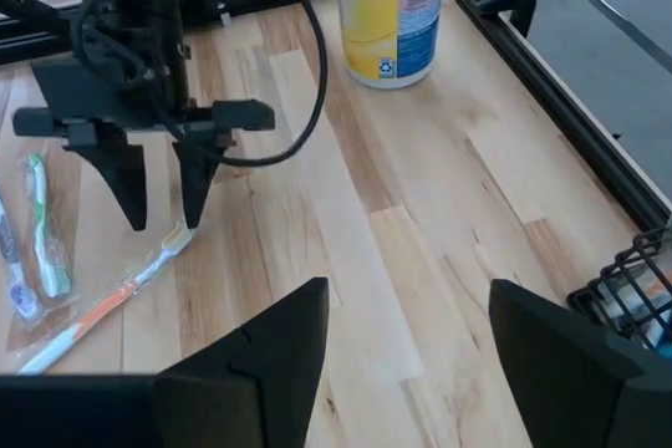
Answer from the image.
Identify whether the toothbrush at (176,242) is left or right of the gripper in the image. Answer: left
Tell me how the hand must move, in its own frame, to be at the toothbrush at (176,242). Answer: left: 18.6 cm, down: 8.6 cm and forward: 23.7 cm
